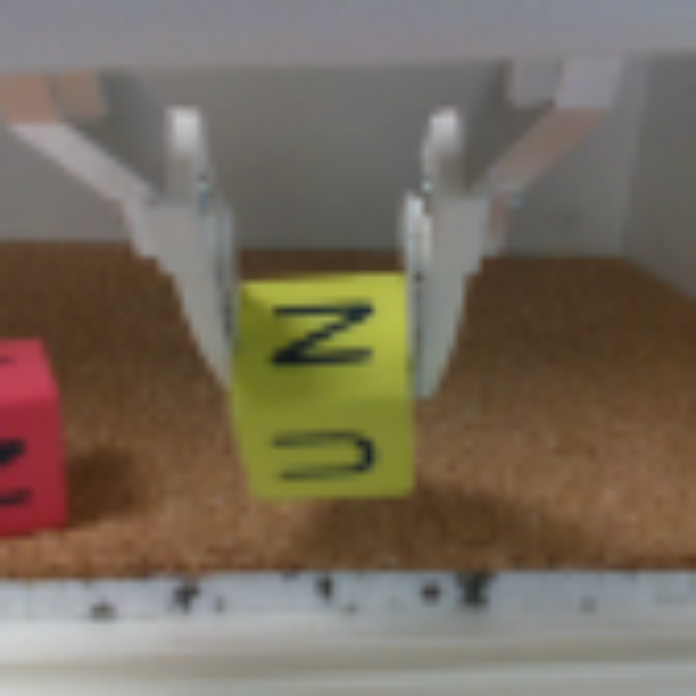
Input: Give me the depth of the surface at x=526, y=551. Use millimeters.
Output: approximately 205 millimeters
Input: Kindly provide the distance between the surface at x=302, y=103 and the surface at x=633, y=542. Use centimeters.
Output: approximately 31.3 centimeters
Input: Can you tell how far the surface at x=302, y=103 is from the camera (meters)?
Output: approximately 0.453 meters
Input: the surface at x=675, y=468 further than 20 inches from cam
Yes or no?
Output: no
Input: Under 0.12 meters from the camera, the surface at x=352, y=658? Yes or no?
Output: no
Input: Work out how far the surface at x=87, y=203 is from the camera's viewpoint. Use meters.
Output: approximately 0.454 meters
